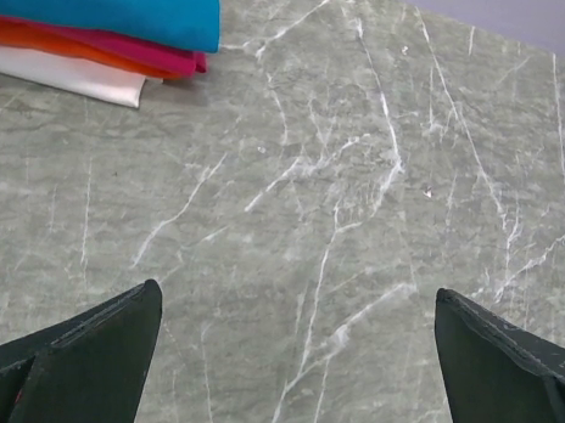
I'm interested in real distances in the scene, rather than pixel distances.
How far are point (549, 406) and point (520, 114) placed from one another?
611 millimetres

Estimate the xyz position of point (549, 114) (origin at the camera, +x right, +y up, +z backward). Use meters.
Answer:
(0.359, 0.130, -0.622)

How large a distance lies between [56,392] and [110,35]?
336 mm

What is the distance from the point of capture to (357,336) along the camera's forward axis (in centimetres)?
38.6

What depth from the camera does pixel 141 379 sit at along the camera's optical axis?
136mm

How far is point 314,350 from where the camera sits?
0.37 metres

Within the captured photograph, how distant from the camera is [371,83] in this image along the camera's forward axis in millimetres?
532

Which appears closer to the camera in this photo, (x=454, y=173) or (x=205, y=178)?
(x=205, y=178)

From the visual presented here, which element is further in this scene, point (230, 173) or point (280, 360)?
point (230, 173)

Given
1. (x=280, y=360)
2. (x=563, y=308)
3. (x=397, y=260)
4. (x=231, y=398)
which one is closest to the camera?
(x=231, y=398)

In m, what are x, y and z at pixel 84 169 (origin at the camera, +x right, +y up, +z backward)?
(-0.152, 0.032, -0.379)

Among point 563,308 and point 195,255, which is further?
point 563,308

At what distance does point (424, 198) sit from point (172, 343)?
0.28 meters

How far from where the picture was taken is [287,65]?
1.648 feet

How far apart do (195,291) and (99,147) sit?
14.0 centimetres

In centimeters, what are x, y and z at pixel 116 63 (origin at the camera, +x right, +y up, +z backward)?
(-13.6, 12.1, -40.9)

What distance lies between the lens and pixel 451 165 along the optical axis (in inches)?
20.23

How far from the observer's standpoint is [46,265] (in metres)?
0.34

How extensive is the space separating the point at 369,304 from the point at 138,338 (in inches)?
11.69

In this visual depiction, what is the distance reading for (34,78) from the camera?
1.291ft

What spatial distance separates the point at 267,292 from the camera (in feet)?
1.24

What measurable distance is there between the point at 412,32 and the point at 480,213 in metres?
0.26

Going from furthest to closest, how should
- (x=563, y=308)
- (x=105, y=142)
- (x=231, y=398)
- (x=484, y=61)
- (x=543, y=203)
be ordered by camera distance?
1. (x=484, y=61)
2. (x=543, y=203)
3. (x=563, y=308)
4. (x=105, y=142)
5. (x=231, y=398)
